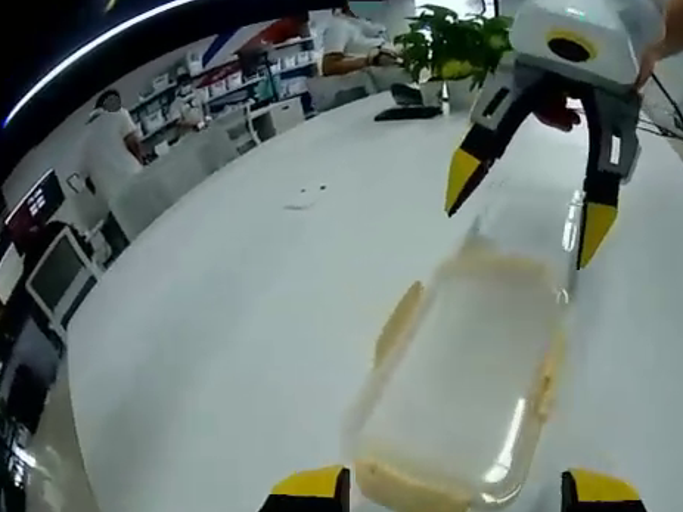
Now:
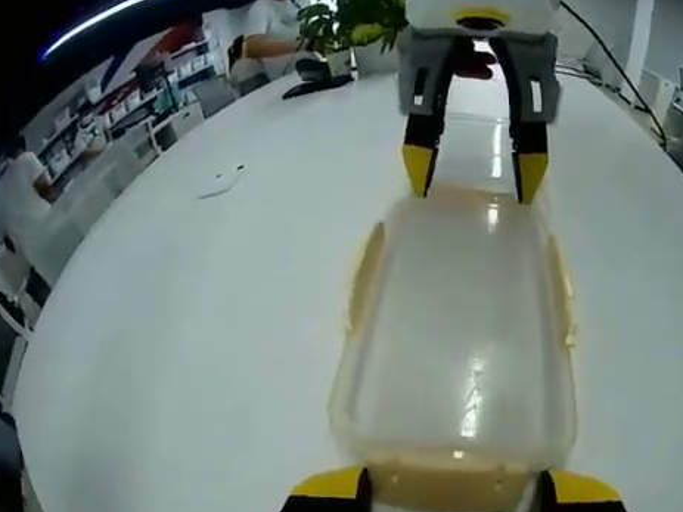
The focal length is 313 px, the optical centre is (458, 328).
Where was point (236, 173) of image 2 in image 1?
[318, 192]
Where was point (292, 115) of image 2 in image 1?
[382, 138]
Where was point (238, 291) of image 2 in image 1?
[299, 304]
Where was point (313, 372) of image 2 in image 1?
[341, 385]
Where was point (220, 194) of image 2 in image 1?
[301, 207]
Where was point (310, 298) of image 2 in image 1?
[354, 326]
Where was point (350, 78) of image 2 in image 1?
[439, 111]
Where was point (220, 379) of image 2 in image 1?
[270, 370]
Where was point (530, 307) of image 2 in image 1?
[525, 374]
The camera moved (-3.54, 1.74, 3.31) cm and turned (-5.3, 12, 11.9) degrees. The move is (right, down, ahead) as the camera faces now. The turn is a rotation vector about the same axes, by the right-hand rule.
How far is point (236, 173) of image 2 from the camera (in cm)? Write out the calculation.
Match in image 1: (318, 192)
Lens distortion: too large to triangulate
Depth ≈ 28.4 cm
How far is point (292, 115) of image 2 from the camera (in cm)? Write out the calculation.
Match in image 1: (382, 138)
Lens distortion: too large to triangulate
Depth ≈ 40.2 cm
